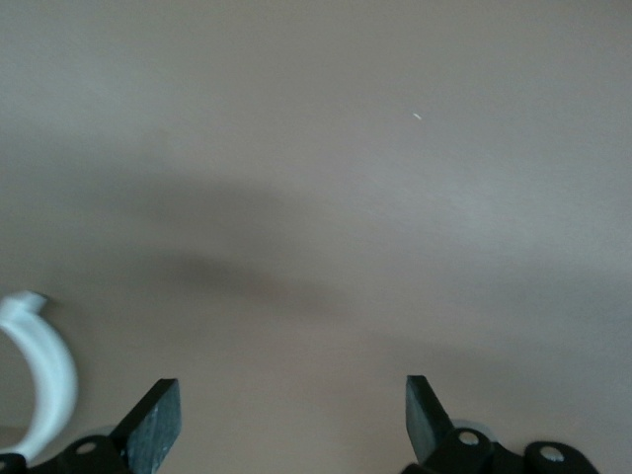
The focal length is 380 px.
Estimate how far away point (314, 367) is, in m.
0.347
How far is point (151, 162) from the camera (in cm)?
32.0
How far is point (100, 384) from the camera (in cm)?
34.6
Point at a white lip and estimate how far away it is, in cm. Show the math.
Position in the image: (46, 355)
Endpoints: (39, 294), (39, 452)
Span in the image = 452 - 294 = 158 px
Physical span ≈ 14.8 cm
Depth = focal length × physical span / span in the image = 380 × 14.8 / 158 = 35.6 cm
